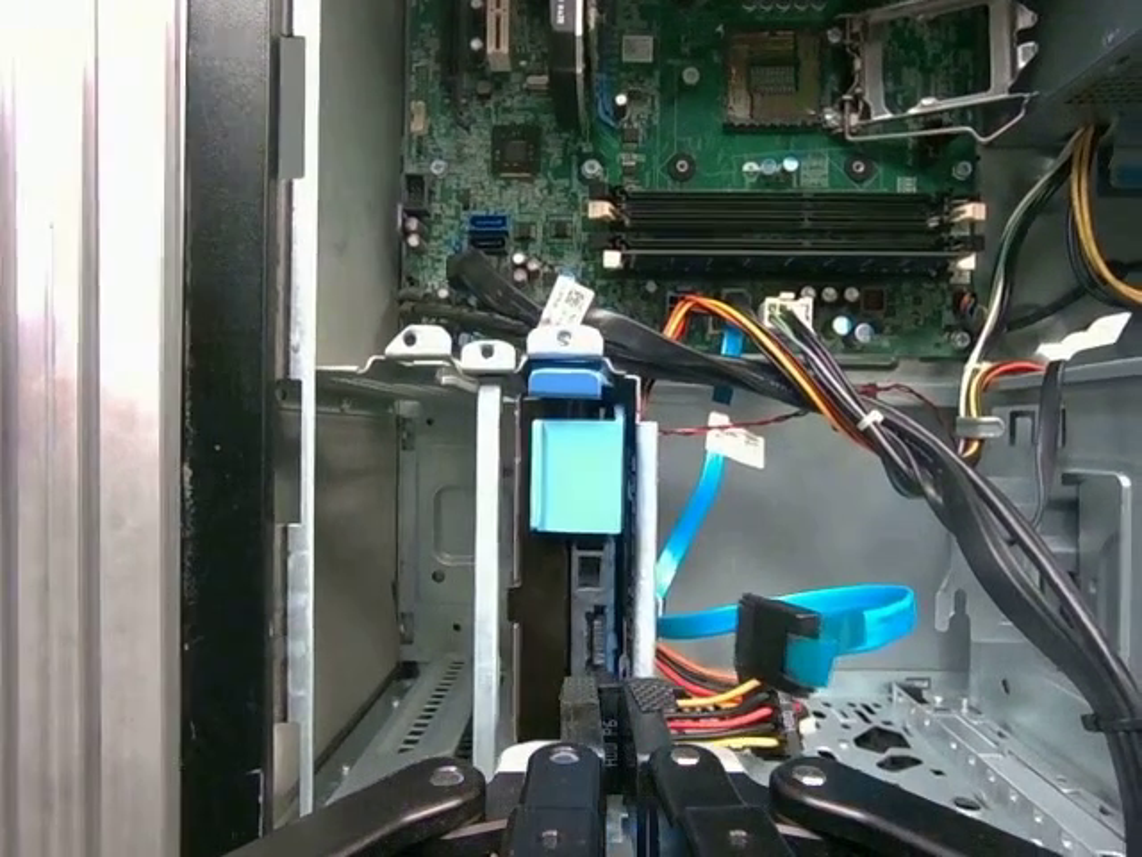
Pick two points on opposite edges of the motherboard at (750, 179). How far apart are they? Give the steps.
Real span ≈ 24.1 cm
Opposite edges: (403, 175), (974, 183)
Apparent span = √((974 - 403)² + (183 - 175)²) = 571 px
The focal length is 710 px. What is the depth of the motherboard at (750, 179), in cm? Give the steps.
Distance from the camera = focal length · real span / apparent span = 710 · 24.1 / 571 = 30.0 cm
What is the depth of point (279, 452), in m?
0.154
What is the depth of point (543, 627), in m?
0.169
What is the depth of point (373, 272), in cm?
27.1
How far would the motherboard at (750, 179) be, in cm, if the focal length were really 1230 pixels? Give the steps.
Distance from the camera = focal length · real span / apparent span = 1230 · 24.1 / 571 = 51.9 cm
